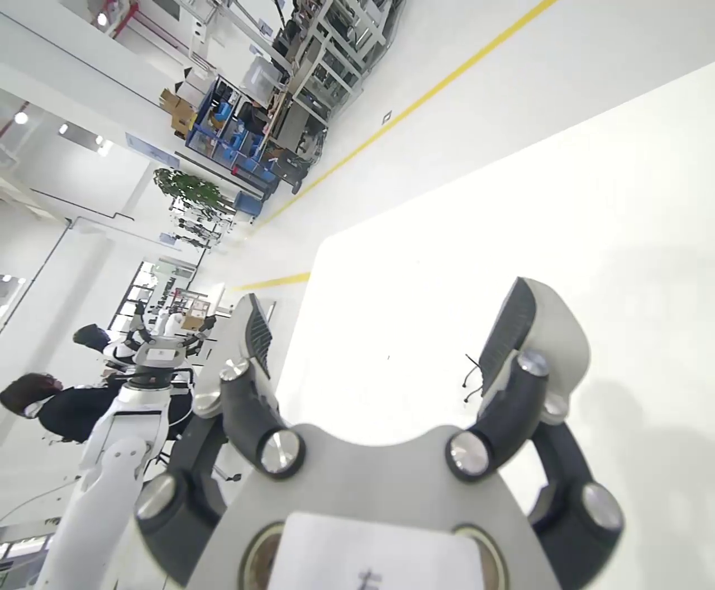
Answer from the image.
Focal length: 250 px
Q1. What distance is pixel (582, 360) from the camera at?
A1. It's roughly 7.9 cm from the lens.

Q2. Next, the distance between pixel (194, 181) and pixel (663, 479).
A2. ~619.4 cm

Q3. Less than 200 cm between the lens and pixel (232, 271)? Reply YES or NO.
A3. NO

